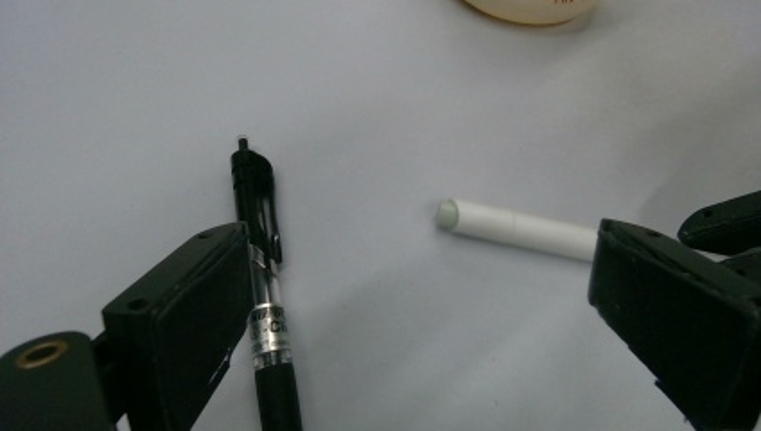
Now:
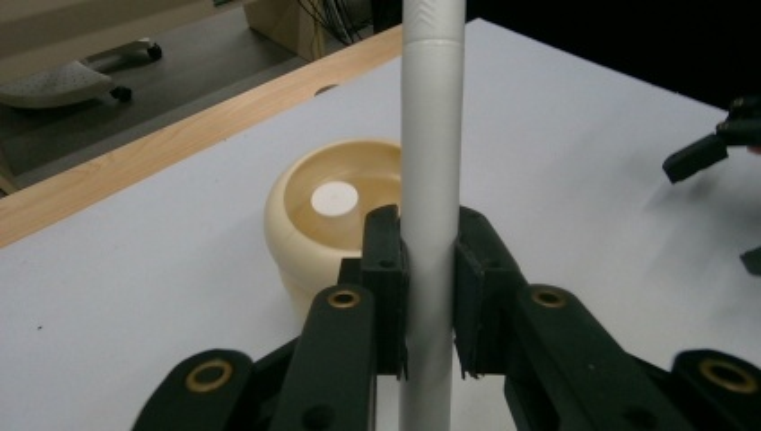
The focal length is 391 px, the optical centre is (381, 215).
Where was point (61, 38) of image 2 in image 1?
out of view
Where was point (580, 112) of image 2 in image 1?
out of view
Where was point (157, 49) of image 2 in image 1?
out of view
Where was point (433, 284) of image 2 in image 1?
moved
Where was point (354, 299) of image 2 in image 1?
on the gripper
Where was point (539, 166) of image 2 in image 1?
out of view
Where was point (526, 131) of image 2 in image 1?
out of view
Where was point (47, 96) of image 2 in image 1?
out of view
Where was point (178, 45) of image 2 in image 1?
out of view
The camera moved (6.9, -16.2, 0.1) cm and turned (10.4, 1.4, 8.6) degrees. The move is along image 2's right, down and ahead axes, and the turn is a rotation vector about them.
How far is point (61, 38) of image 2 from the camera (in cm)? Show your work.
Match in image 1: out of view, so can't triangulate
Depth by eye ≈ 110.2 cm
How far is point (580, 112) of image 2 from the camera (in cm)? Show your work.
Match in image 1: out of view, so can't triangulate
Depth by eye ≈ 40.7 cm
